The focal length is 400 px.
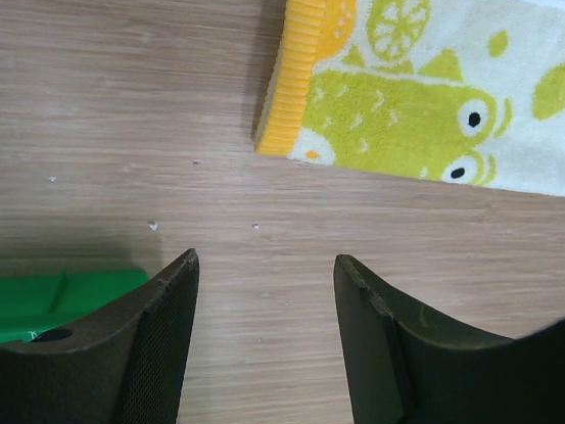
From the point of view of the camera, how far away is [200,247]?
27.0 centimetres

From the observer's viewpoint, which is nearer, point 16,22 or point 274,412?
point 16,22

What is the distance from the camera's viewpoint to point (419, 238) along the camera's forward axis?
0.987 ft

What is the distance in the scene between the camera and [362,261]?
302 millimetres

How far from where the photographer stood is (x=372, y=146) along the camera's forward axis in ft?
0.76

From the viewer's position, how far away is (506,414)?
48 millimetres

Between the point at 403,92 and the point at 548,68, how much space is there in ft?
0.31

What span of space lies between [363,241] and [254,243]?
80mm

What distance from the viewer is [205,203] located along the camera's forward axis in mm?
253

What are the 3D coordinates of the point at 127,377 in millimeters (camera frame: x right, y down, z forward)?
(-28, 30, 72)

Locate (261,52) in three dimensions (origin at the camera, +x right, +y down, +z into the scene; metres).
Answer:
(-0.011, -0.085, 0.213)

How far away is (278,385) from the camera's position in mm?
361

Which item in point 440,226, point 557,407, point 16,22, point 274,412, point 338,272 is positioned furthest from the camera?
point 274,412

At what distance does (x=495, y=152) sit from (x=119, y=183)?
235mm

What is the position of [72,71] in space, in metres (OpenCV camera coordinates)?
(-0.107, -0.071, 0.200)

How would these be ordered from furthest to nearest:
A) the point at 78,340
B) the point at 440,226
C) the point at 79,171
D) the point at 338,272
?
the point at 440,226, the point at 79,171, the point at 338,272, the point at 78,340

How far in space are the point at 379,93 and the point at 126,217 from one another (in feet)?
0.55

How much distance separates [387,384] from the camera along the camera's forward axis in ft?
0.27

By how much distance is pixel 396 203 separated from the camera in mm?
281

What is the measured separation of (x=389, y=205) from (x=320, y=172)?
0.196ft

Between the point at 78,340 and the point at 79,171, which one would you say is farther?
the point at 79,171

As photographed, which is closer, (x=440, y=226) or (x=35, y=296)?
(x=35, y=296)

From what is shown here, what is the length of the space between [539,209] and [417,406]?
0.30m
